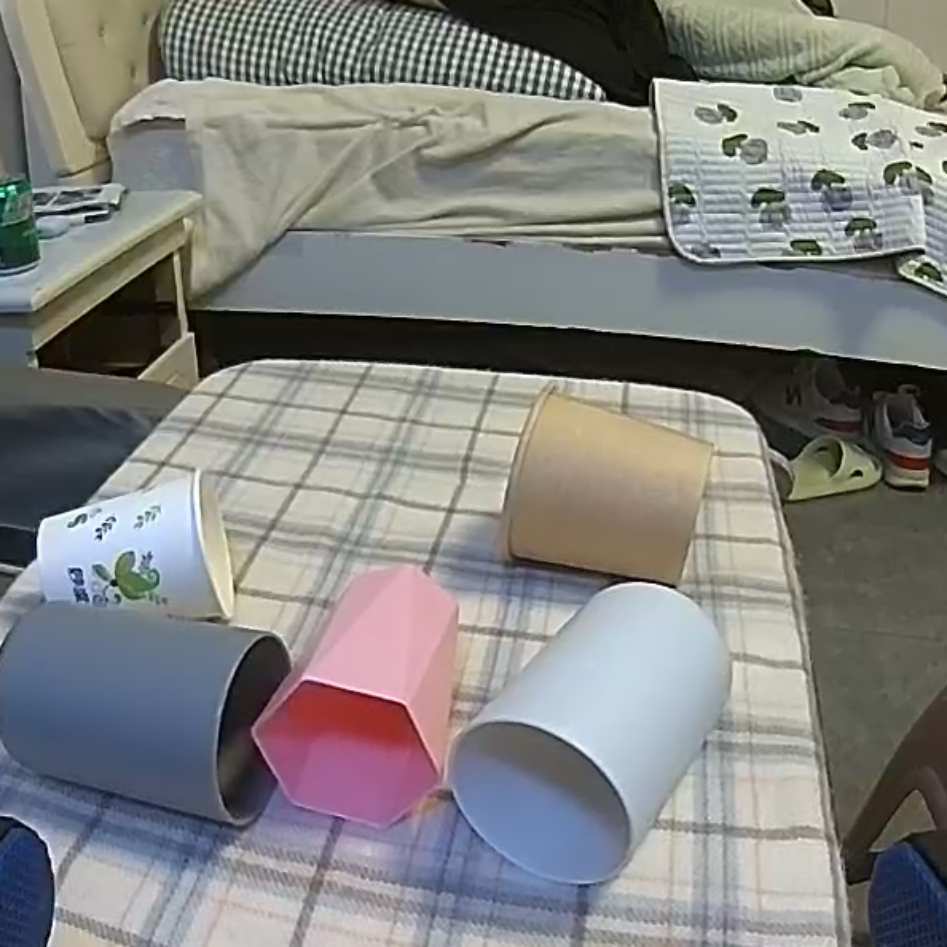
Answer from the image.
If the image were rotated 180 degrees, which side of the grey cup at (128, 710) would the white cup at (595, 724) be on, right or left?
left

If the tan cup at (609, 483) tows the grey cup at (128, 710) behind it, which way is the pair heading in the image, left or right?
right

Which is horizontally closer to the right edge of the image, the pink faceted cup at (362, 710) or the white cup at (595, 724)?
the white cup

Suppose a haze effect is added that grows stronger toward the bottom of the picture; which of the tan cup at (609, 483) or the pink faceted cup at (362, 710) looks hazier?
the pink faceted cup

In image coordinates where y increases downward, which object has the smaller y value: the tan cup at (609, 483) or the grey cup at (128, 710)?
the tan cup

